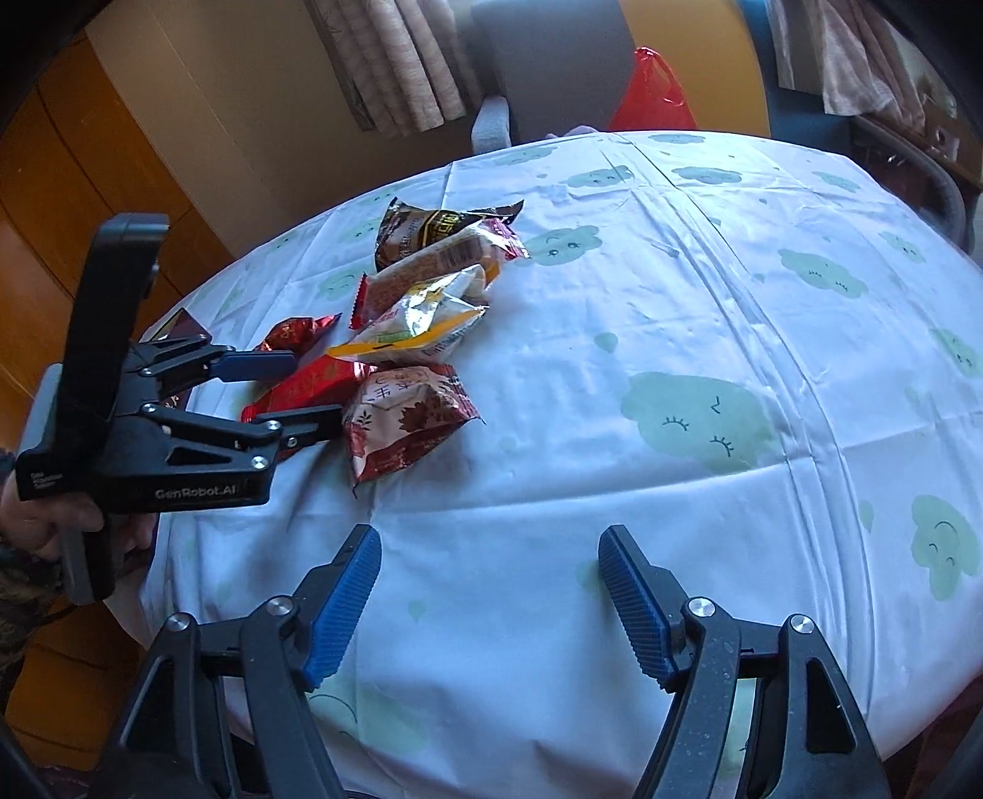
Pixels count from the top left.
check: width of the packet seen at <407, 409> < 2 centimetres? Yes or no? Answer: No
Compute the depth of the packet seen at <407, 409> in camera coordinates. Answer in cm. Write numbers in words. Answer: Fifteen centimetres
